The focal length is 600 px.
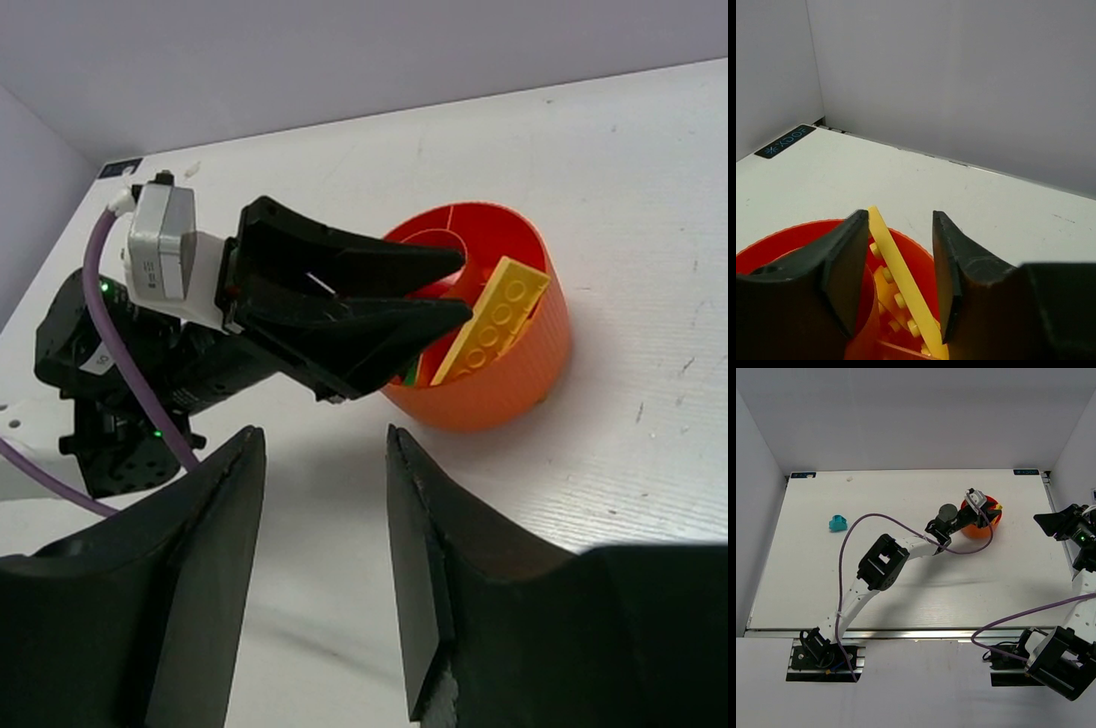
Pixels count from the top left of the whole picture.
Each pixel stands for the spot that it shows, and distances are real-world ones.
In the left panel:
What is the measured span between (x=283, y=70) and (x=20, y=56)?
442 millimetres

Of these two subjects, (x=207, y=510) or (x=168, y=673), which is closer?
(x=168, y=673)

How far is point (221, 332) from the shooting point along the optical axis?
328 millimetres

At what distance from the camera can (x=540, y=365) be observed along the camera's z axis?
384 millimetres

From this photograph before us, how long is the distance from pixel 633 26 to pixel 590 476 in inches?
15.28

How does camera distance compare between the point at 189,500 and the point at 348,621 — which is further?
the point at 348,621

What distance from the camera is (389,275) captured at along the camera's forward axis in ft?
1.14

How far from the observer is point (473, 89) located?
62.1cm

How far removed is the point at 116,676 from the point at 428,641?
0.04 m

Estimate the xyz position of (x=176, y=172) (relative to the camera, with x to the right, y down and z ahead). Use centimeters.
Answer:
(-27.8, -28.5, 87.7)

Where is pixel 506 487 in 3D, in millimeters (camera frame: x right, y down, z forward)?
(97, 85, 409)

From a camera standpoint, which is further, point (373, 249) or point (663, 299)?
point (663, 299)

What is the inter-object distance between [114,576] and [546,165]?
21.71 inches

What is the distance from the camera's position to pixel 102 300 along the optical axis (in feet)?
1.00

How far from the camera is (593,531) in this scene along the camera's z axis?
369 mm

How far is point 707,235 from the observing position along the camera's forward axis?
1.408 ft

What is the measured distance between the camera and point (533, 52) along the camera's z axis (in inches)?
22.11

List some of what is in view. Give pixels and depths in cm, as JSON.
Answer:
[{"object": "round orange plastic bowl", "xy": [503, 379], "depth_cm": 36.8}]
